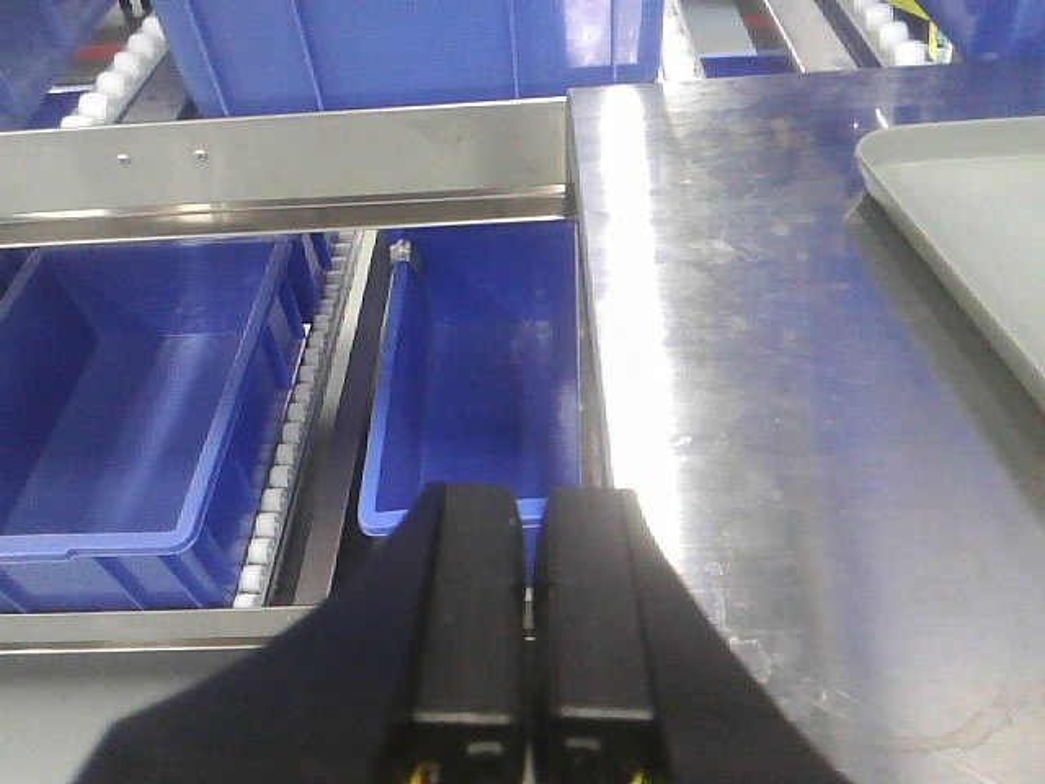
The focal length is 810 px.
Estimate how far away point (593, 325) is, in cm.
31.9
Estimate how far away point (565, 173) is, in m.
0.57
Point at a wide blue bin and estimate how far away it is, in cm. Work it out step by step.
Location: (273, 56)
Endpoints: (175, 57), (658, 57)
Span in pixels = 658 − 175 = 483 px
Real span ≈ 31.2 cm
Depth = focal length × real span ÷ span in pixels = 810 × 31.2 ÷ 483 = 52.3 cm
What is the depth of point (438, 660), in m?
0.08
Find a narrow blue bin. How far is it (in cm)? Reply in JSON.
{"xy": [477, 404], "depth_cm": 104.0}
